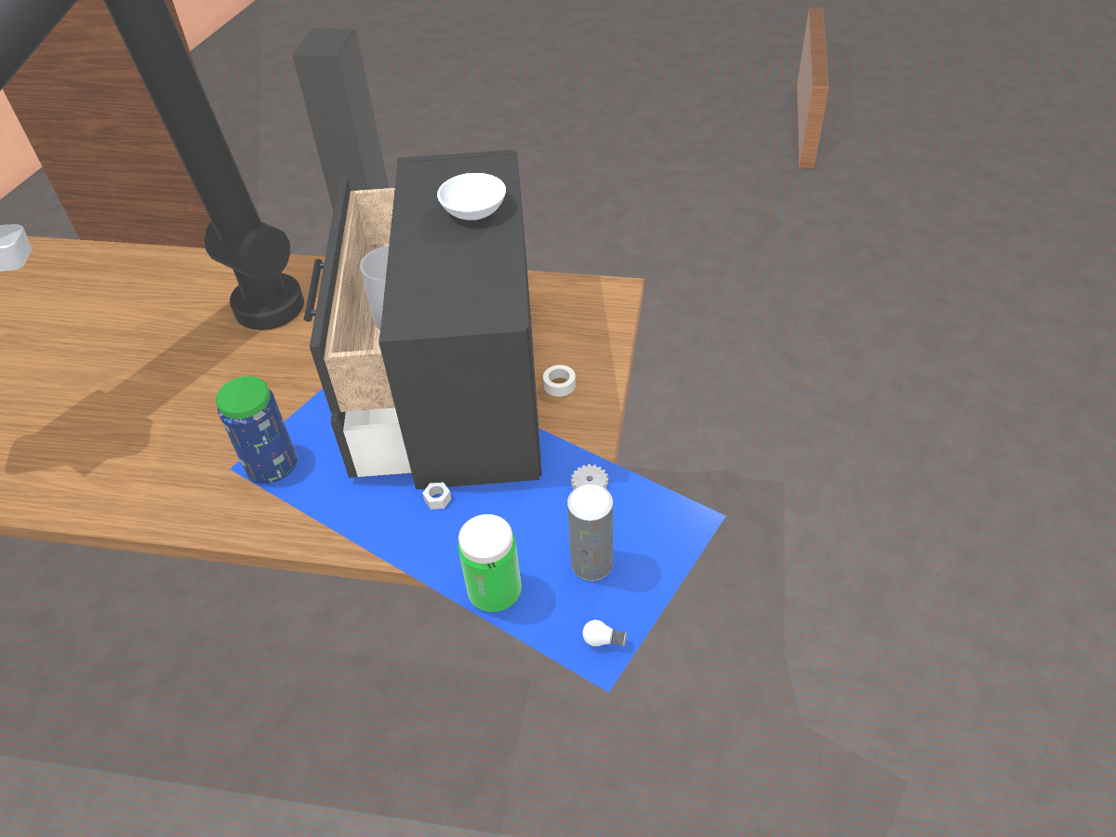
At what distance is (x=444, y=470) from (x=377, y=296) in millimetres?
249

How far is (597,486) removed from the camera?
107.8cm

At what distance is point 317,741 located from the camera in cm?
184.3

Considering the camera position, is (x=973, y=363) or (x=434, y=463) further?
(x=973, y=363)

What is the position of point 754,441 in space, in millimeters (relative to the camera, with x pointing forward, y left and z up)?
(2337, -502, -58)

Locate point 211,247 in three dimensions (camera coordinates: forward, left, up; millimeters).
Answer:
(1430, 541, 267)

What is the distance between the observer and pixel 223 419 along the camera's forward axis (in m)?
1.188

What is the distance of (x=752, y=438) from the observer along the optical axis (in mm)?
2344

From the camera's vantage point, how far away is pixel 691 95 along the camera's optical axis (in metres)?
3.563

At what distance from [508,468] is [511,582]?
0.197 metres

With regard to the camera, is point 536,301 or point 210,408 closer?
point 210,408

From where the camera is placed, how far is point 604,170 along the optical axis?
322.5 centimetres

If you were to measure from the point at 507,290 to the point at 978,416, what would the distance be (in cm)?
170.2

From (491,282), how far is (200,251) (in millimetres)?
790

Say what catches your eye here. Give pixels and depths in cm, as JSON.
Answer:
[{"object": "nut", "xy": [433, 491], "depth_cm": 124.7}]

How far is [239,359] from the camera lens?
4.783 feet

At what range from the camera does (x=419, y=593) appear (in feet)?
6.790
